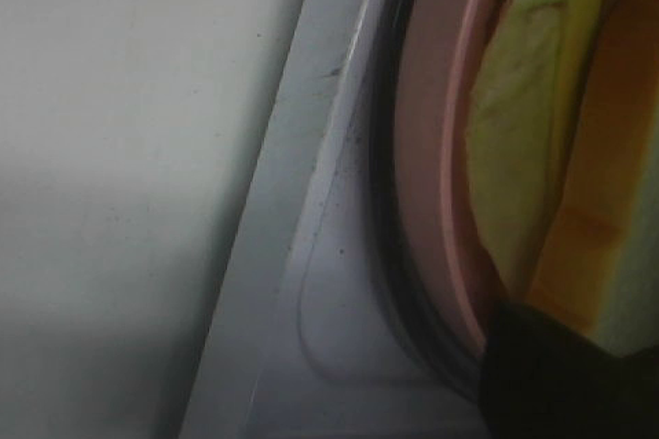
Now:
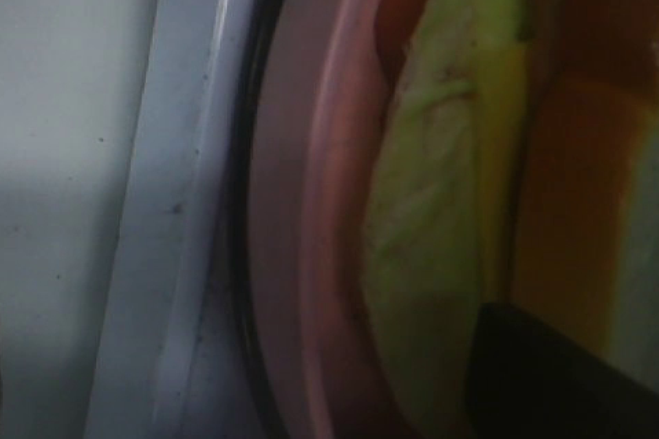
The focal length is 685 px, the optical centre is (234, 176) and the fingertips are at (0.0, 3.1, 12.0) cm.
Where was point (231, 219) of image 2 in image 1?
[373, 81]
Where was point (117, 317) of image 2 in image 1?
[275, 156]
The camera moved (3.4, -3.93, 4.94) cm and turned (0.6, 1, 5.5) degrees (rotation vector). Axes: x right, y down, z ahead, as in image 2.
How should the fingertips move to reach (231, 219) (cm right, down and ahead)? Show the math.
In image 1: (373, 81)
Lens distortion: small
With the camera's turn undone = (373, 81) rotated by (-0.6, -1, -5.5) degrees = (351, 76)
Shift in y = 76 − 219 = -143 px
Pixels from centre = 76 − 176 = -100 px
Depth = (focal length × move down − pixels from centre × move ahead) ÷ shift = (685 × (-3.93) − (-100) × 4.94) ÷ (-143) = (-2692.05 − (-494)) ÷ (-143) = -2198.05 ÷ (-143) = 15.4 cm
Right of the camera = (x − centre x) × depth ÷ focal length = (231 − 234) × 15.4 ÷ 685 = -0.1 cm
Down from the camera = (y − centre y) × depth ÷ focal length = (219 − 176) × 15.4 ÷ 685 = 1.0 cm
From the fingertips = (right, down, depth) − fingertips = (-0.1, 1.0, 15.4) − (0.0, 3.1, 12.0) = (-0.1, -2.1, 3.4) cm
Between the fingers? no
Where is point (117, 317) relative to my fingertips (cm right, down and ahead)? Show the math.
In image 1: (275, 156)
Lens distortion: small
With the camera's turn undone = (275, 156) rotated by (-0.6, -1, -5.5) degrees = (261, 160)
Shift in y = 160 − 317 = -157 px
Pixels from centre = 160 − 176 = -16 px
Depth = (focal length × move down − pixels from centre × move ahead) ÷ shift = (685 × (-3.93) − (-16) × 4.94) ÷ (-157) = (-2692.05 − (-79.04)) ÷ (-157) = -2613.01 ÷ (-157) = 16.6 cm
Right of the camera = (x − centre x) × depth ÷ focal length = (117 − 234) × 16.6 ÷ 685 = -2.8 cm
Down from the camera = (y − centre y) × depth ÷ focal length = (317 − 176) × 16.6 ÷ 685 = 3.4 cm
From the fingertips = (right, down, depth) − fingertips = (-2.8, 3.4, 16.6) − (0.0, 3.1, 12.0) = (-2.8, 0.3, 4.6) cm
Between the fingers? no
